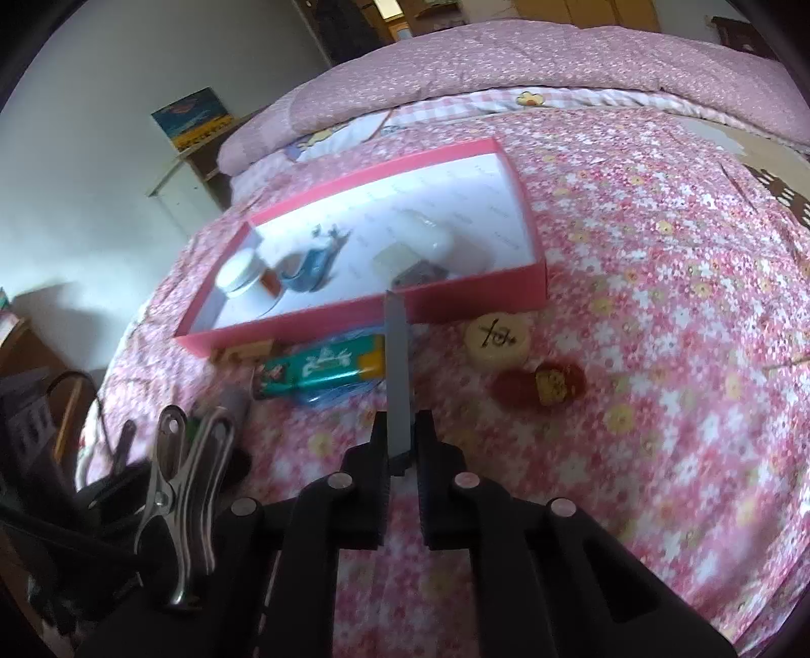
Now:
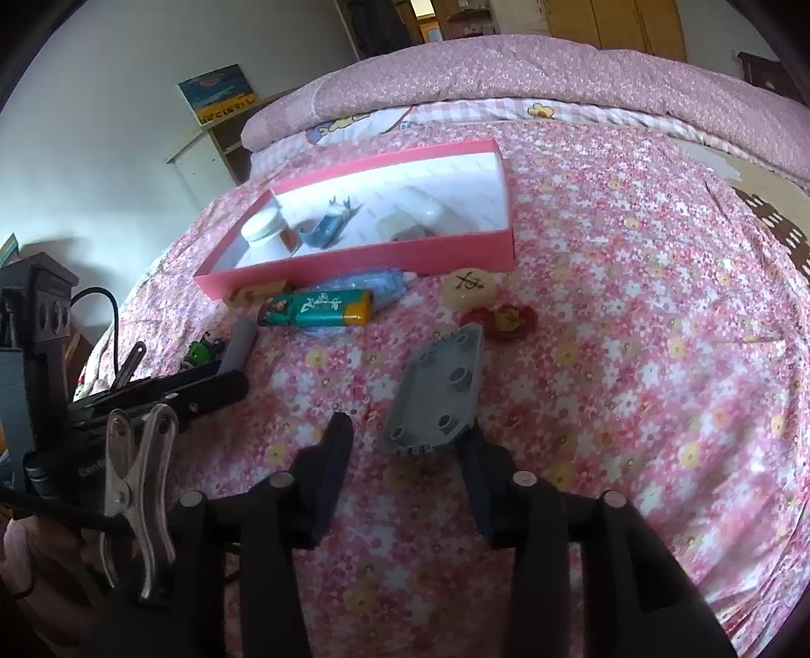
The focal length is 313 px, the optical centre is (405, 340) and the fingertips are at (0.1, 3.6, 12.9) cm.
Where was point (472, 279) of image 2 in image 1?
[500, 331]
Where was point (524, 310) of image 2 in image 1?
[570, 370]
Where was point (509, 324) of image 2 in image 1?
[554, 393]
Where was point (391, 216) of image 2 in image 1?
[388, 251]
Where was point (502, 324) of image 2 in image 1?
[545, 393]
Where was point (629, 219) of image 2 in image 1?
[660, 222]
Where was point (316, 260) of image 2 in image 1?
[303, 315]
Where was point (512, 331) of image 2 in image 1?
[559, 401]
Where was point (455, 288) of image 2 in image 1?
[482, 346]
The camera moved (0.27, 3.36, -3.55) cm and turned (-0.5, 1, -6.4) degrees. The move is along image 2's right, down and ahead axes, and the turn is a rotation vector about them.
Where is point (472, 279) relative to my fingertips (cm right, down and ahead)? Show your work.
In image 1: (500, 331)
Lens distortion: small
Corrected for the turn = (500, 331) rotated by (0.5, -1, 6.4) degrees = (495, 339)
Disparity in y = 339 - 279 = 60 px
Pixels from centre = 339 - 340 = -1 px
Depth = (focal length × move down - pixels from centre × move ahead) / disparity = (313 × 3.36 - (-1) × (-3.55)) / 60 = (1051.68 - 3.55) / 60 = 1048.13 / 60 = 17.5 cm
Right of the camera = (x - centre x) × depth / focal length = (472 - 405) × 17.5 / 313 = 3.7 cm
Down from the camera = (y - centre y) × depth / focal length = (279 - 340) × 17.5 / 313 = -3.4 cm
Offset = (right, down, depth) - fingertips = (3.7, -3.4, 17.5) - (0.1, 3.6, 12.9) = (3.6, -7.0, 4.6) cm
Between the fingers? no
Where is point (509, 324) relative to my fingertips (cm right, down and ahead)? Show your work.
In image 1: (554, 393)
Lens distortion: small
Corrected for the turn = (554, 393) rotated by (0.5, -1, 6.4) degrees = (541, 406)
Disparity in y = 406 - 324 = 82 px
Pixels from centre = 406 - 340 = 66 px
Depth = (focal length × move down - pixels from centre × move ahead) / disparity = (313 × 3.36 - 66 × (-3.55)) / 82 = (1051.68 - (-234.3)) / 82 = 1285.98 / 82 = 15.7 cm
Right of the camera ≈ 5.4 cm
Down from the camera ≈ -0.8 cm
Offset = (right, down, depth) - fingertips = (5.4, -0.8, 15.7) - (0.1, 3.6, 12.9) = (5.3, -4.4, 2.8) cm
Between the fingers? no
